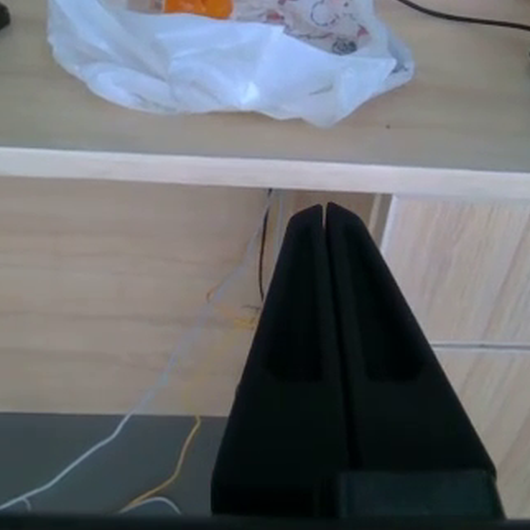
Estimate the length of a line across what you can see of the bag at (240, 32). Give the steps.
Actual size ~ 24.4 cm
Opposite edges: (48, 32), (389, 32)
Apparent size = 389 - 48 = 341 px
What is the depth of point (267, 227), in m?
0.860
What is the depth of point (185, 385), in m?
1.147
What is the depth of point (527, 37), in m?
0.537
